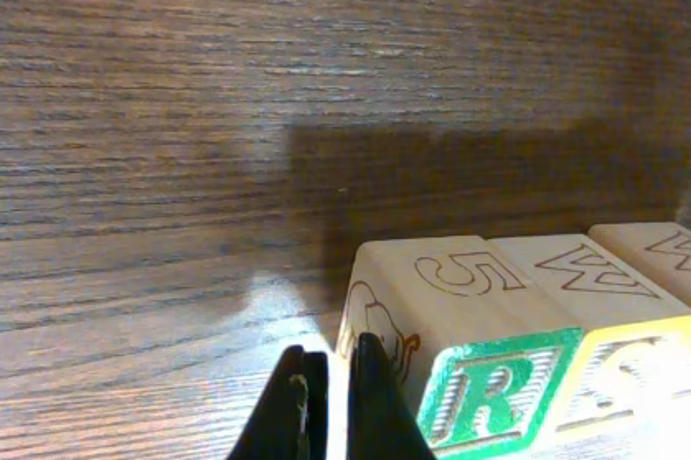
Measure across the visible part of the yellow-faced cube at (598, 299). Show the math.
Actual size ≈ 3.9 cm
Edges: (580, 234), (632, 418)
Apparent size = √((632 - 580)² + (418 - 234)²) = 191 px
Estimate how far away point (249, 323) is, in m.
0.107
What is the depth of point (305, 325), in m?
0.111
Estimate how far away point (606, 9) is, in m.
0.102
